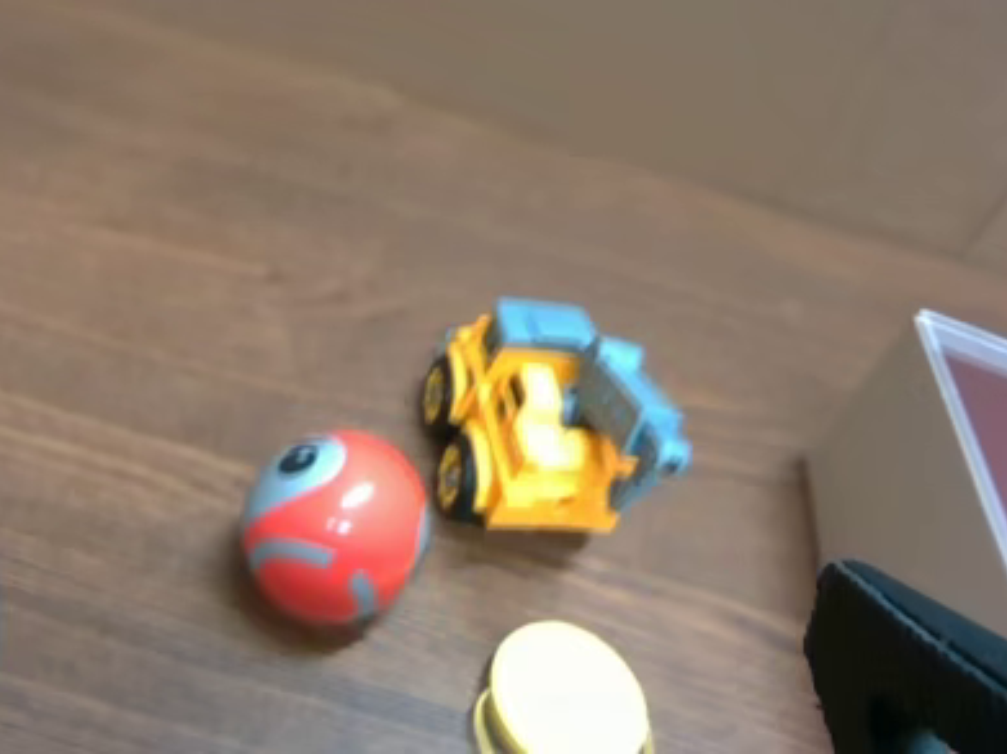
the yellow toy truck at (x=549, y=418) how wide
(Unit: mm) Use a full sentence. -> To fit around the yellow toy truck at (x=549, y=418), the fingers should spread 84 millimetres.
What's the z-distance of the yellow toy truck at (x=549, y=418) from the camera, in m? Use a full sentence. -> The distance between the lens and the yellow toy truck at (x=549, y=418) is 0.288 metres.
